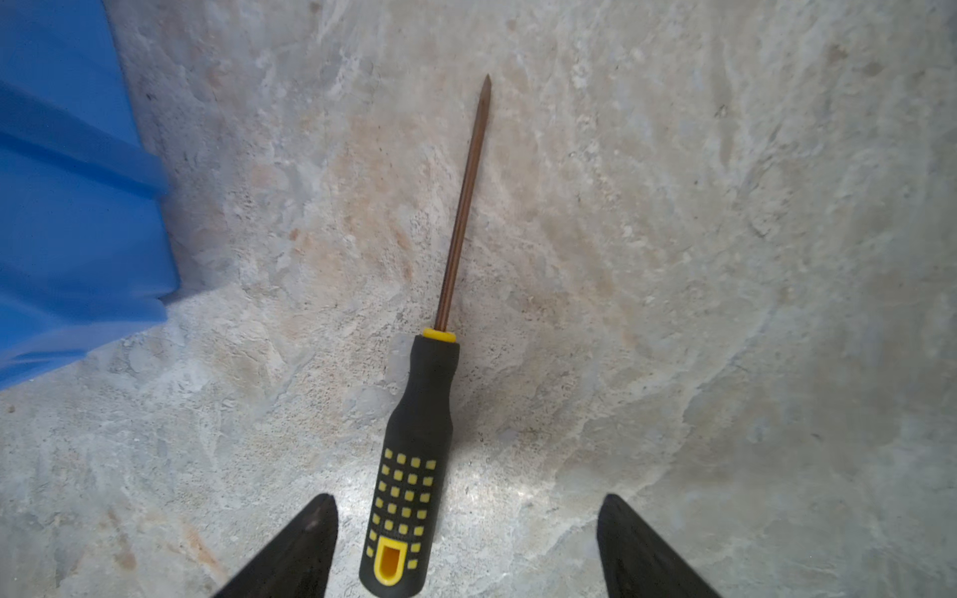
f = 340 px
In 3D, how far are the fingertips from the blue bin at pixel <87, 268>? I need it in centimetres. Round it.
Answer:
15
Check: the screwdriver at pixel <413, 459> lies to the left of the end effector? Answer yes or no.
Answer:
yes
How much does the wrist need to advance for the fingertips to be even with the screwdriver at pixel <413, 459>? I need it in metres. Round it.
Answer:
0.02
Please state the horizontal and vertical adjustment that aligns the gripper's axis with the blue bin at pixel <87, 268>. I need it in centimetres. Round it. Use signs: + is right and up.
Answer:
-14, 5
